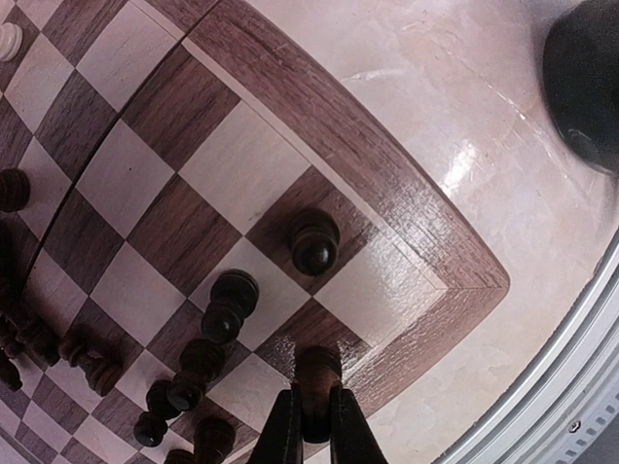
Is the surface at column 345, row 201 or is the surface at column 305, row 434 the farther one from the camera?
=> the surface at column 345, row 201
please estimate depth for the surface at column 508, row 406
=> 15.3 cm
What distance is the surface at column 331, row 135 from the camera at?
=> 10.0 cm
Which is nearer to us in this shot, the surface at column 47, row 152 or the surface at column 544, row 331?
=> the surface at column 47, row 152
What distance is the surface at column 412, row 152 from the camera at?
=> 12.6 cm
